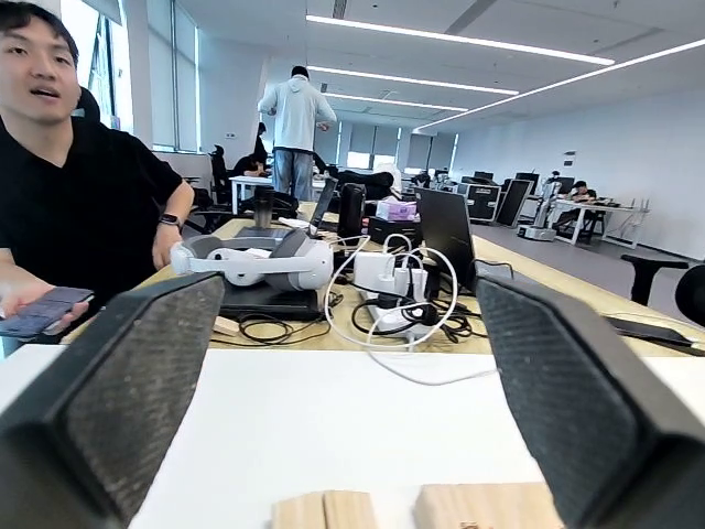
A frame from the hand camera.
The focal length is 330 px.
distant one of the spot at <272, 417>, the spot at <681, 457>: The spot at <272, 417>
Euclidean distance the spot at <367, 461> to the spot at <129, 165>: 0.932 m
the spot at <350, 434> depth estimate: 0.333 m
the spot at <129, 165> observed depth: 0.872 m
camera distance the spot at <286, 247> minus the spot at <303, 455>: 0.291 m
depth reading for the spot at <367, 461>: 0.306 m
